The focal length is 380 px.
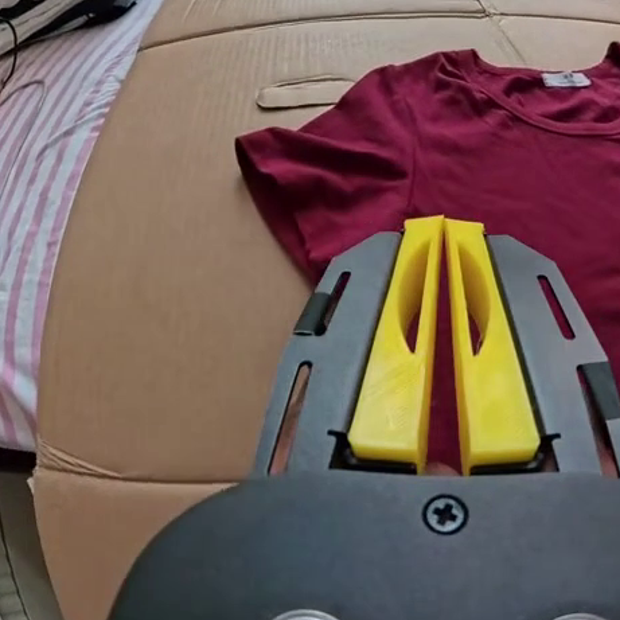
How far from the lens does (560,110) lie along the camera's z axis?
27.6 centimetres

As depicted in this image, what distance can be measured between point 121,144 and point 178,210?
0.132m

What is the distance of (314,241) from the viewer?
27.4 cm

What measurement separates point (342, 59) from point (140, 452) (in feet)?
1.342

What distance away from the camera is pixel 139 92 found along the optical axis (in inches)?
15.49

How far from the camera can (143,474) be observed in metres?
0.245

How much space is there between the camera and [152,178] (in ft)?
1.096

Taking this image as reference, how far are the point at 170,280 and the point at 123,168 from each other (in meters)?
0.147

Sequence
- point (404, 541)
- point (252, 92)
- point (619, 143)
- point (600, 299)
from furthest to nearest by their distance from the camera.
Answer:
point (252, 92) → point (619, 143) → point (600, 299) → point (404, 541)

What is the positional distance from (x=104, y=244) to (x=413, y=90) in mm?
321

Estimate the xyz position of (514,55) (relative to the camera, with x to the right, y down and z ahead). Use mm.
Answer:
(224, -293, 324)

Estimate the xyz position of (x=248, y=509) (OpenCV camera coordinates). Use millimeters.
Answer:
(-12, 32, 60)

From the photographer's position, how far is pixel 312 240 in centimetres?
27.4

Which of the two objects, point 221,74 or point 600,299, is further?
point 221,74

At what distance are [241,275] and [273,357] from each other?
66mm

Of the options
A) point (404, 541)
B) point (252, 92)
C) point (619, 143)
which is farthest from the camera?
point (252, 92)

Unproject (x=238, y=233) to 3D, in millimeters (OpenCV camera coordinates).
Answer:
(-57, -57, 295)

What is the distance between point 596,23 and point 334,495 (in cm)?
65.9

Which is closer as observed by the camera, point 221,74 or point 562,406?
point 562,406

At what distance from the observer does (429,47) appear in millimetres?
347

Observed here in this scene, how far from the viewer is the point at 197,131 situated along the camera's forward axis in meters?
0.347

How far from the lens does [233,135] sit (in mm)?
336
